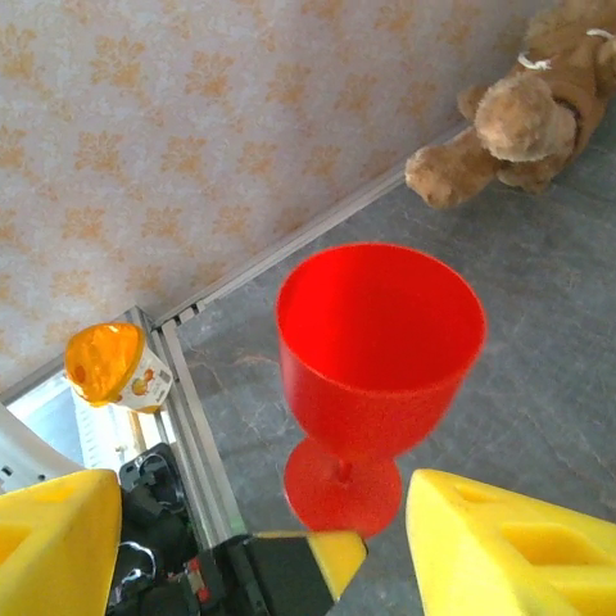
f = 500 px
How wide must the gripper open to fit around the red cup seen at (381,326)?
73 millimetres
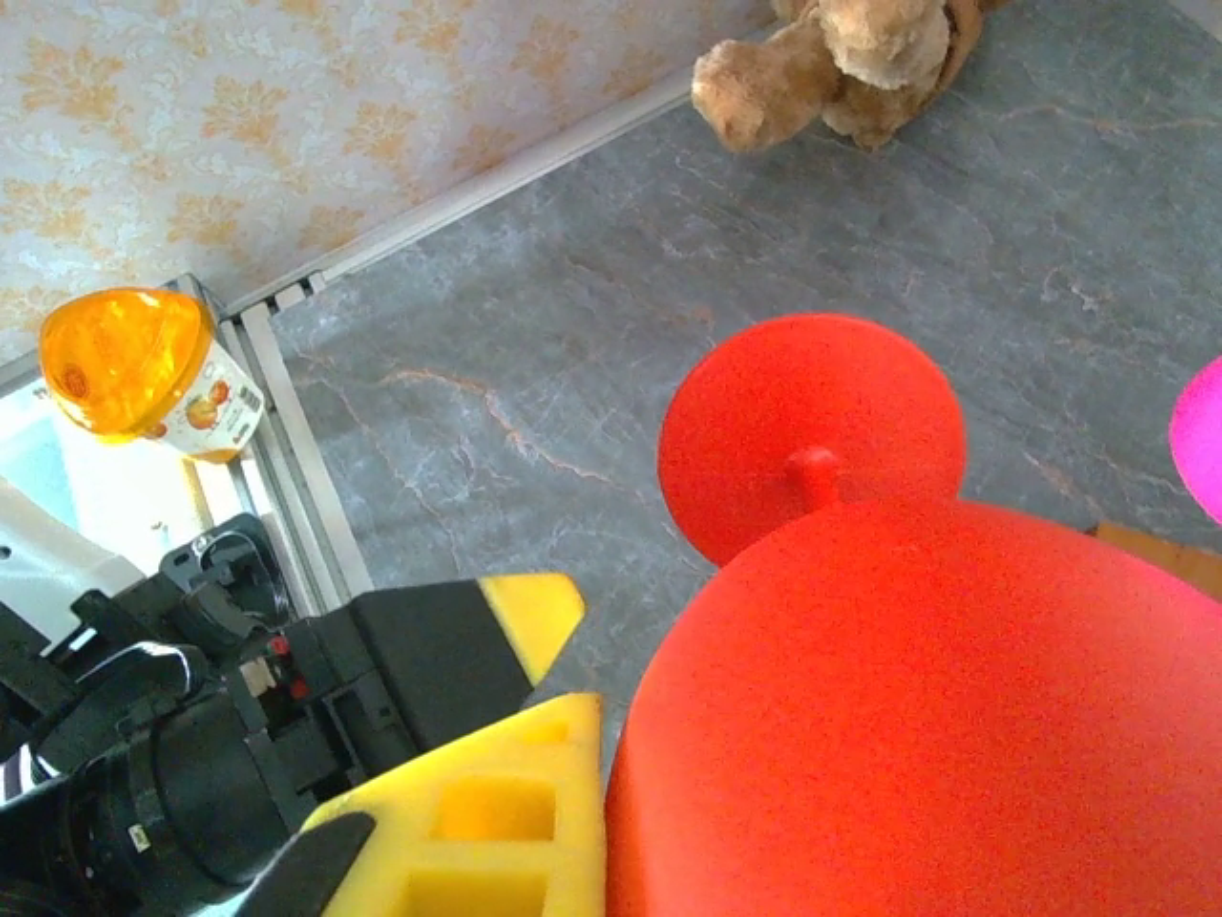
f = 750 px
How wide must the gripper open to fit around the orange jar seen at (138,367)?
85 millimetres
